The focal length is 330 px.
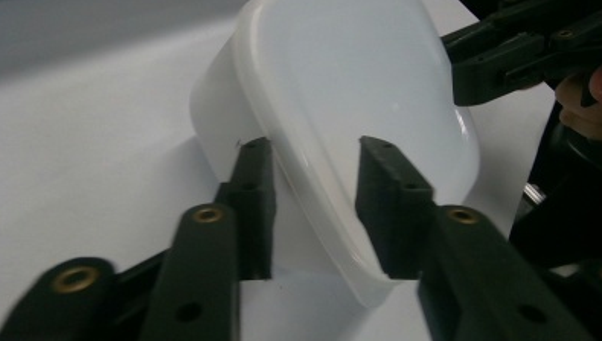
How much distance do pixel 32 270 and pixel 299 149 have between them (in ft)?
0.34

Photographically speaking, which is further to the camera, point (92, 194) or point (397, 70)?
point (397, 70)

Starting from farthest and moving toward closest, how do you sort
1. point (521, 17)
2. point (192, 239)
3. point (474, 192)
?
point (474, 192), point (521, 17), point (192, 239)

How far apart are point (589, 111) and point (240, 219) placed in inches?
9.54

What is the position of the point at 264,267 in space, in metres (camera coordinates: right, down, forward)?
(-0.009, 0.023, 0.079)

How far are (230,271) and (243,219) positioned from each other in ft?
0.07

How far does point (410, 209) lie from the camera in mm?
76

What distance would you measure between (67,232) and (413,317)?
0.17 meters

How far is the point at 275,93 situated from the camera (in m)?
0.11

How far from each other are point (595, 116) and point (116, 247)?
10.86 inches

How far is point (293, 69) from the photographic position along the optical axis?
0.377 ft

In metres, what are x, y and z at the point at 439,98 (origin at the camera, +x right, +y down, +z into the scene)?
(0.070, -0.037, 0.168)

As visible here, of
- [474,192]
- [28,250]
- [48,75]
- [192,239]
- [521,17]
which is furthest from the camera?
[474,192]

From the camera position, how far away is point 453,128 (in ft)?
0.56

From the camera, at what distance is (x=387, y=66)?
0.505 feet

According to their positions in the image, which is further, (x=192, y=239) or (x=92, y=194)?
(x=92, y=194)

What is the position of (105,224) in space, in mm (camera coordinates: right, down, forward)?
(-80, 22, 132)

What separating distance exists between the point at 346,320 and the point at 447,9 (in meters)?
0.43

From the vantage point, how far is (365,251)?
0.347 ft

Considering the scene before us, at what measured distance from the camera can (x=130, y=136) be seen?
0.506 feet

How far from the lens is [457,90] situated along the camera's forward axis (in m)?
0.16

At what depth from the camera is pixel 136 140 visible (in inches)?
6.08

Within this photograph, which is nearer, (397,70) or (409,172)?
(409,172)
